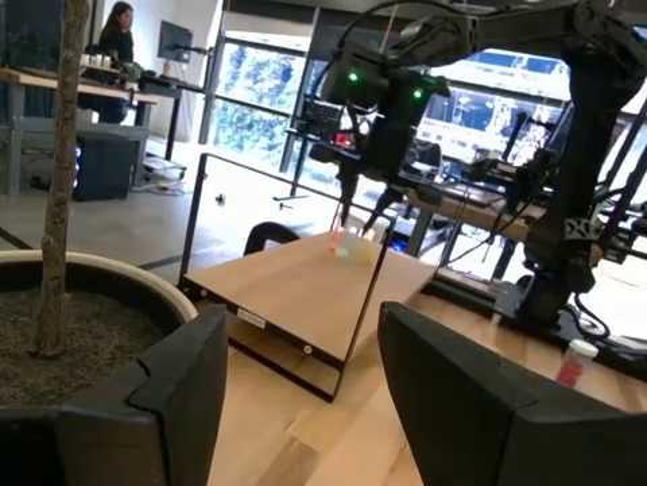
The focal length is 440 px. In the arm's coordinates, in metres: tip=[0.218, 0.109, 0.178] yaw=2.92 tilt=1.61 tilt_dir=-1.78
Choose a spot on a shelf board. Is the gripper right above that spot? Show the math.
Shelf board: pixel (299, 297)
Going straight down, the gripper lands: below the image
Gap right in the image ≈ 0.064 m
Gap up in the image ≈ 0.357 m
Image right, in the arm's axes = (cos(yaw), sin(yaw)) = (cos(2.92), sin(2.92)) = (-0.976, 0.220)
Image up, in the arm's axes = (-sin(yaw), cos(yaw)) = (-0.220, -0.976)
Move = gap right × image right + gap up × image up = 0.064 × (-0.976, 0.220) + 0.357 × (-0.220, -0.976) = (-0.141, -0.334) m
New position = tip + move = (0.218, 0.109) + (-0.141, -0.334) = (0.077, -0.225) m
Distance to move = √((-0.141)² + (-0.334)²) = 0.363 m
Lined up (within 0.02 m)? 0.363 ≥ 0.02, so no
